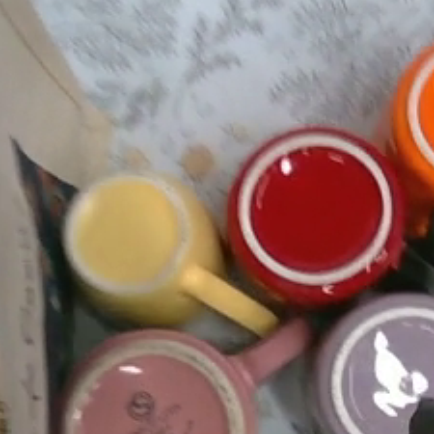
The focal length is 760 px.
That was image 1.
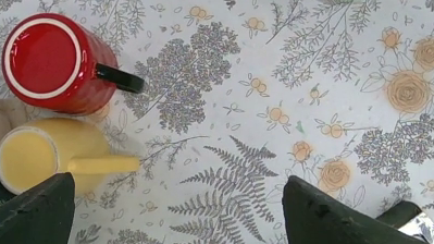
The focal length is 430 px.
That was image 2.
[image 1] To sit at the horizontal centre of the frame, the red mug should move left.
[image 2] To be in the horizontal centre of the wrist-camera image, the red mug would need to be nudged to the right.
